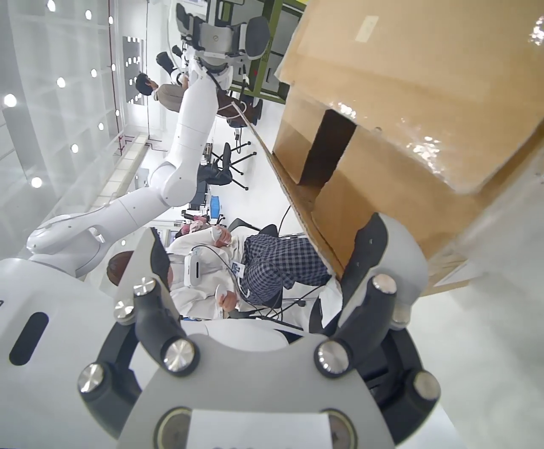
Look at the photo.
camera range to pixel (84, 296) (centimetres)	32
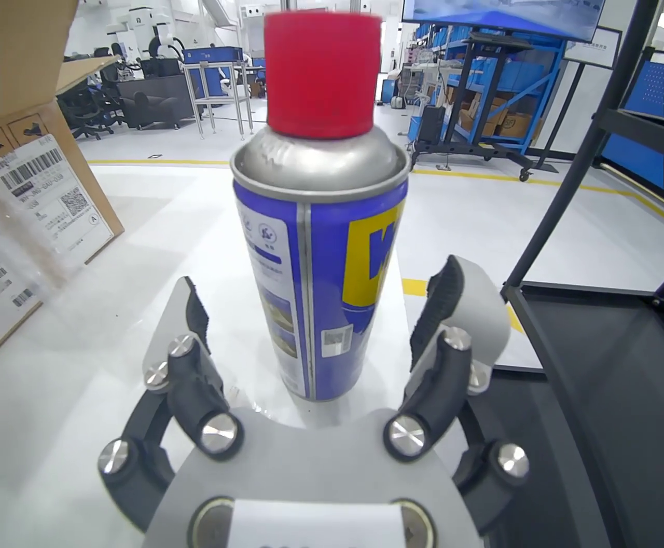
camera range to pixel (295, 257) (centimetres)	9
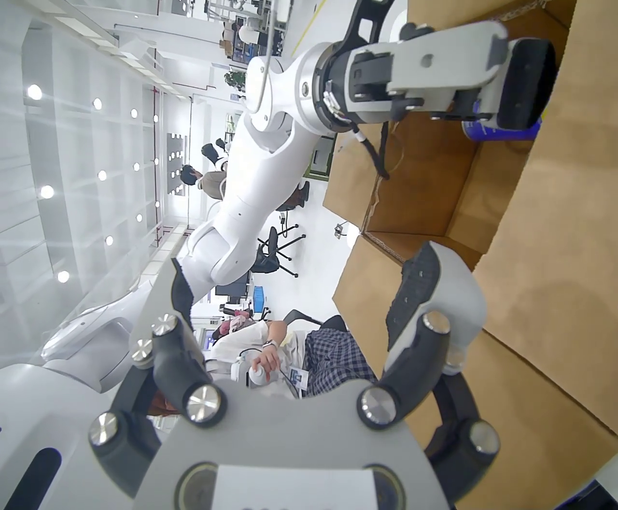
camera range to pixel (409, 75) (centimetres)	10
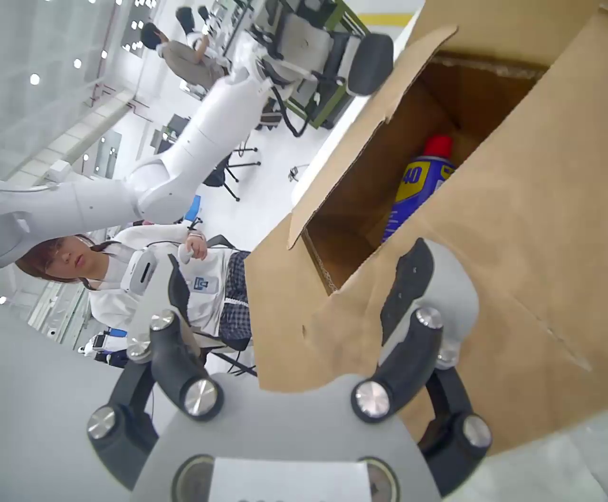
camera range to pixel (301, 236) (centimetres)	30
